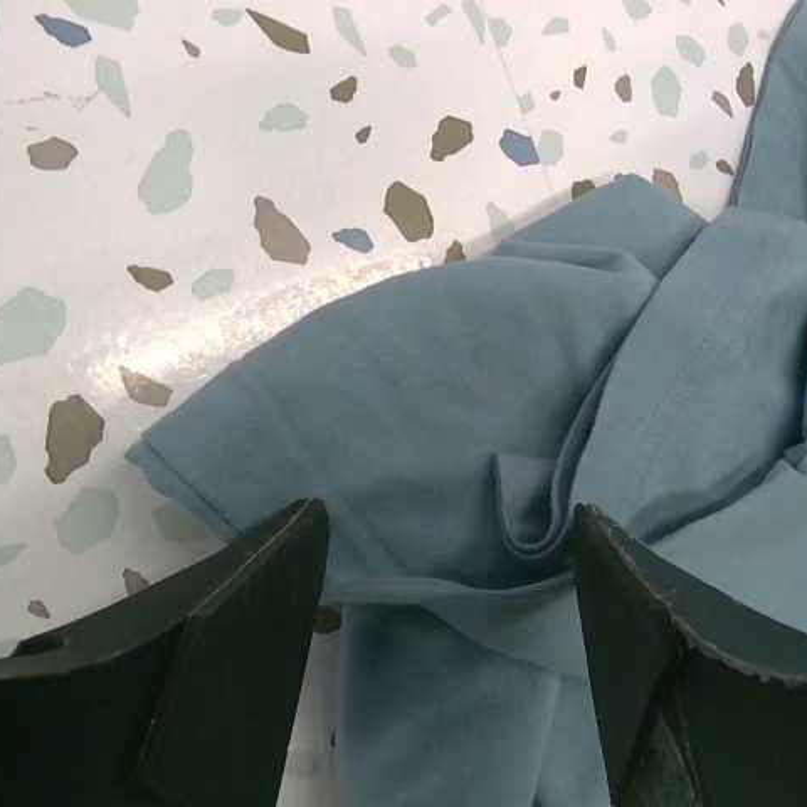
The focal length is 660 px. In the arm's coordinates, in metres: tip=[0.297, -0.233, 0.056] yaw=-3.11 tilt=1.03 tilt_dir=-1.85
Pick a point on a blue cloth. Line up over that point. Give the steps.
Blue cloth: at (767, 385)
Going straight down, the gripper lands at: (414, 513)
Error right in the image ≈ 0.104 m
Error up in the image ≈ 0.037 m
Image right, in the arm's axes = (cos(yaw), sin(yaw)) = (cos(-3.11), sin(-3.11)) = (-1.000, -0.032)
Image up, in the arm's axes = (-sin(yaw), cos(yaw)) = (0.032, -1.000)
Move = error right × image right + error up × image up = 0.104 × (-1.000, -0.032) + 0.037 × (0.032, -1.000) = (-0.103, -0.040) m
Goal = tip + move = (0.297, -0.233) + (-0.103, -0.040) = (0.194, -0.273) m
Length of the move = √((-0.103)² + (-0.040)²) = 0.110 m
Lined up to begin with (within 0.02 m)? 0.110 ≥ 0.02, so no
